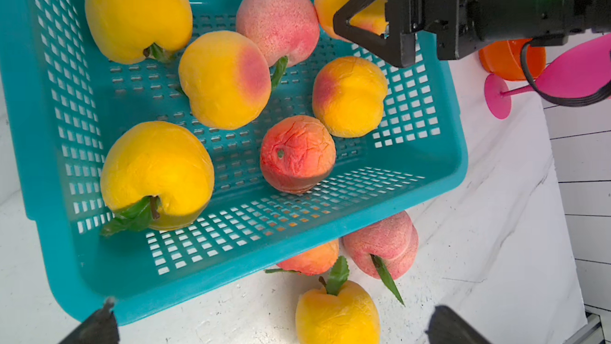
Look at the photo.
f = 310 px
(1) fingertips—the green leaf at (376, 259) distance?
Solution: 0.248 meters.
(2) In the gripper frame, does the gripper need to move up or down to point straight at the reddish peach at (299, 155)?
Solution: Down.
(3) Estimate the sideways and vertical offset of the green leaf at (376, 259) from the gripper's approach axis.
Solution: Right: 0.112 meters, down: 0.148 meters.
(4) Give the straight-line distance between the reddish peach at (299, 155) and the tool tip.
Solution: 0.178 meters.
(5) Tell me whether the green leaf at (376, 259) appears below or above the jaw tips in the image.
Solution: Above.
